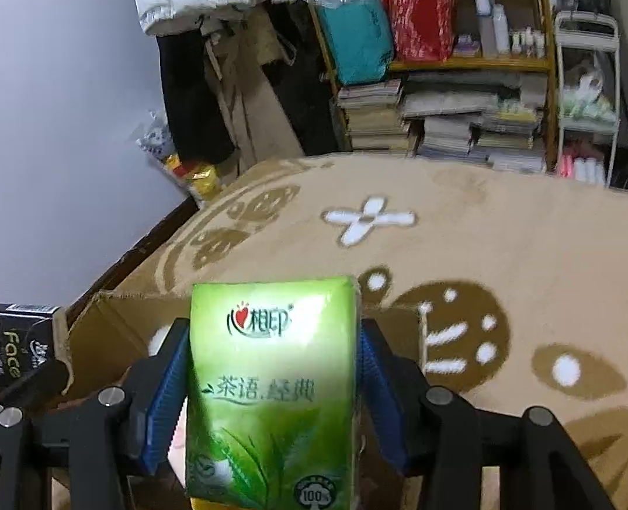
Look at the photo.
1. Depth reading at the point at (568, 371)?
22.3 cm.
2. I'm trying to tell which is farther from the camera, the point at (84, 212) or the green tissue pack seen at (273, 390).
The point at (84, 212).
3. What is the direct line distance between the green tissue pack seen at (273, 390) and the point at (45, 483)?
6.5 cm.
